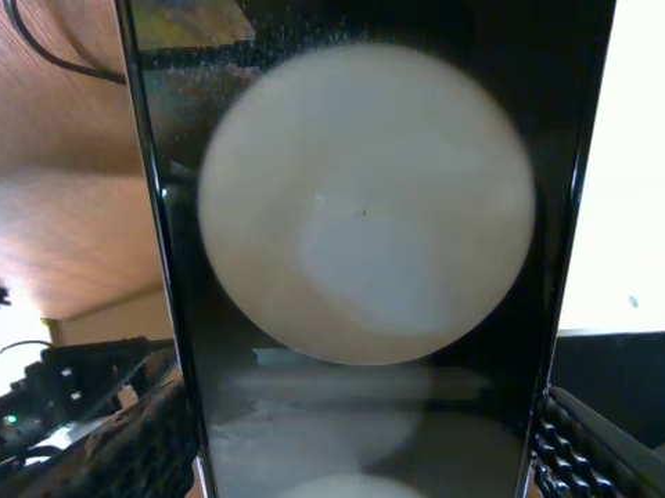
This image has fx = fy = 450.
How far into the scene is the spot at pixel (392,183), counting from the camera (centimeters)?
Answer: about 7.3 cm
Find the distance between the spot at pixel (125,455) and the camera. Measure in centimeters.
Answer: about 6.9 cm
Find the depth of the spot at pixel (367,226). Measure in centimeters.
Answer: about 7.6 cm
